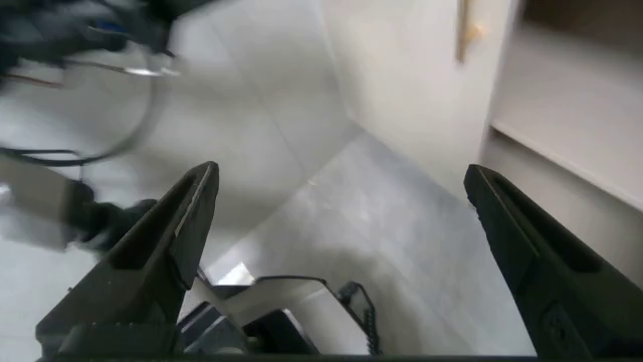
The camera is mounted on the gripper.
spatial distance the point at (577, 189) to the point at (323, 338) (centimeters):
63
measured distance the point at (287, 238) to the point at (35, 306) (centimeters):
63
depth diff the point at (287, 238) - the point at (577, 189) (centimeters):
34
camera range to the point at (383, 340) (centimeters):
82
depth of the point at (323, 338) (centimeters):
64
